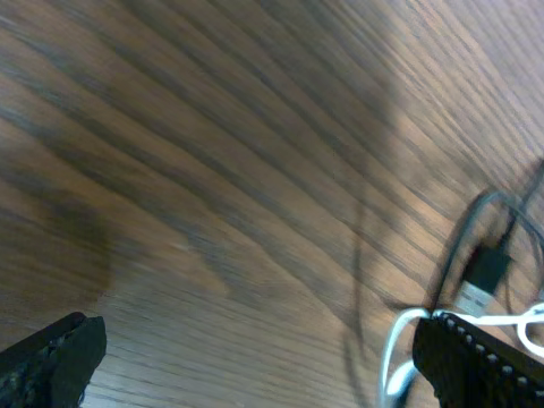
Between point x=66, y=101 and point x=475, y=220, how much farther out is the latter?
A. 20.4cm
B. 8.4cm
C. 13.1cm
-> B. 8.4cm
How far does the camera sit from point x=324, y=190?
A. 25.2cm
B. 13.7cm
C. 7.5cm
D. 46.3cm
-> B. 13.7cm
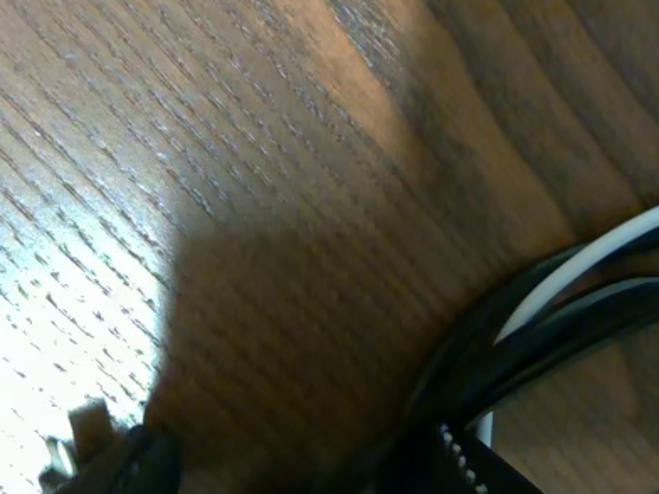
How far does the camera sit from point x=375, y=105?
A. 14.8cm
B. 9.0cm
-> B. 9.0cm
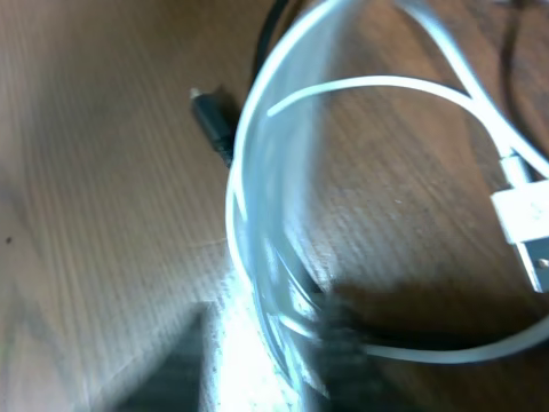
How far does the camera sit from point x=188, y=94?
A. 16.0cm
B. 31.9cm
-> A. 16.0cm
